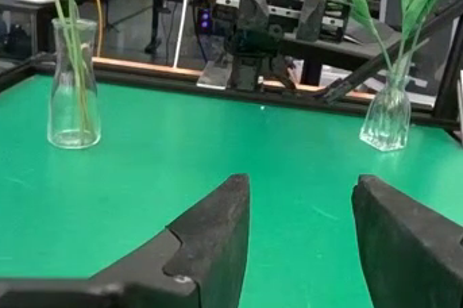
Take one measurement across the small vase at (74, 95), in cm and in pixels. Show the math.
Actual size ≈ 14.8 cm
Edge pixels: (74, 23), (74, 147)
Size in pixels = 147 − 23 = 124 px
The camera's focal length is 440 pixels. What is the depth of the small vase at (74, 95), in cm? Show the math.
Depth = focal length × actual size ÷ size in pixels = 440 × 14.8 ÷ 124 = 52.5 cm
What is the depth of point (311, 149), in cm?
63.8
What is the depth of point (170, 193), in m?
0.47
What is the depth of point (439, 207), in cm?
53.1
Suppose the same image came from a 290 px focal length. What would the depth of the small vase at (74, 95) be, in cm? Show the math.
Depth = focal length × actual size ÷ size in pixels = 290 × 14.8 ÷ 124 = 34.6 cm
